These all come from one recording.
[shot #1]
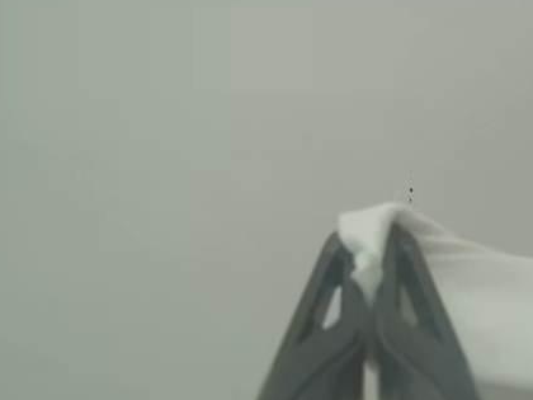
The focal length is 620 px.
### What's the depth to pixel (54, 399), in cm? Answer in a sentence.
It's roughly 51.7 cm from the lens.

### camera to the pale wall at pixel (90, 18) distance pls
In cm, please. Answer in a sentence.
The depth is 47.8 cm.

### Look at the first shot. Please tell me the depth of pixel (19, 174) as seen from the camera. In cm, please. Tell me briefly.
49.0 cm, roughly.

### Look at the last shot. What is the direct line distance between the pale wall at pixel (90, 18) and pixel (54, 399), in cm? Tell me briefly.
Roughly 29.0 cm in a straight line.

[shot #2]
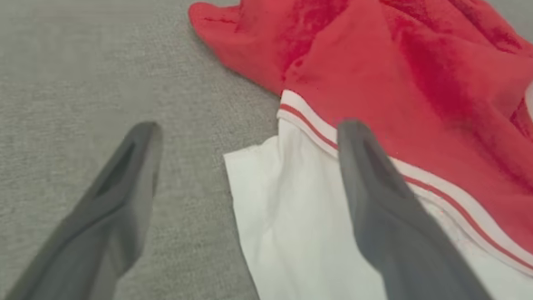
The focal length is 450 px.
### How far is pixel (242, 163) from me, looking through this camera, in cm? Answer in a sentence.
It's roughly 21.6 cm from the lens.

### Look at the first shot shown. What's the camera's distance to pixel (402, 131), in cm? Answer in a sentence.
It's 45.7 cm away.

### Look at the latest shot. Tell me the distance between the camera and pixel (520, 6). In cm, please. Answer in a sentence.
The camera is 41.0 cm from pixel (520, 6).

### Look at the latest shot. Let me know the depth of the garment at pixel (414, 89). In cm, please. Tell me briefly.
Around 24.7 cm.

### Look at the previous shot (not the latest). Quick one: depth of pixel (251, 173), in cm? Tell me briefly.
47.0 cm from the camera.

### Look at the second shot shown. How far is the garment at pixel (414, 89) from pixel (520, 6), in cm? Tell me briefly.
Looks like 25.2 cm.

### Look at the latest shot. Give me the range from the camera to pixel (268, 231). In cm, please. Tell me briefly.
Roughly 20.0 cm from the viewpoint.

